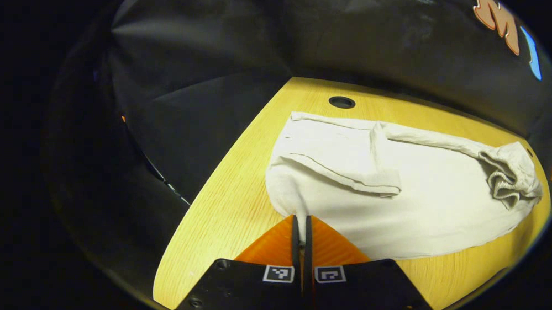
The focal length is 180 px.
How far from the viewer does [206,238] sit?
13.7cm

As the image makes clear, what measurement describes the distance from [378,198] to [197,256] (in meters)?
0.175

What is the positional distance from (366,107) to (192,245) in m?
0.344

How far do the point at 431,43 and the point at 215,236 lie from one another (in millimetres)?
481

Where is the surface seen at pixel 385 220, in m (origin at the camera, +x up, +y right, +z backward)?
(-0.066, 0.090, -0.119)

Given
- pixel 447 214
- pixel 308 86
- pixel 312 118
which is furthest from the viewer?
pixel 308 86

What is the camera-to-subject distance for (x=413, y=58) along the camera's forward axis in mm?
222

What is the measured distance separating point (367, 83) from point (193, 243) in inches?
17.36

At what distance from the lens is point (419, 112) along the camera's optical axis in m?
0.267

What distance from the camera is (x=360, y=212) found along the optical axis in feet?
0.423

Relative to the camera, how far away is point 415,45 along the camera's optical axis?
19.5 cm

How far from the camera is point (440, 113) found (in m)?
0.264

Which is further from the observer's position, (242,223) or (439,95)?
(439,95)

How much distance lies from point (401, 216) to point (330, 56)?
347 mm

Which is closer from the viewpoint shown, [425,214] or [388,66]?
[425,214]

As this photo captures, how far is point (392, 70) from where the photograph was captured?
0.891 ft

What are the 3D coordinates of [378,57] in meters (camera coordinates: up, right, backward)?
(0.224, 0.198, -0.257)

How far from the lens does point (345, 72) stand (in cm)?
32.6

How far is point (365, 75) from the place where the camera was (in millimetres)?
313

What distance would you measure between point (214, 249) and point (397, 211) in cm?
16.6

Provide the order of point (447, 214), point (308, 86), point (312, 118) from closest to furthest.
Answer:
point (447, 214) → point (312, 118) → point (308, 86)

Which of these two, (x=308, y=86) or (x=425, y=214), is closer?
(x=425, y=214)

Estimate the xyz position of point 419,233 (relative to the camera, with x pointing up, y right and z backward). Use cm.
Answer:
(-8.3, 12.1, -10.2)
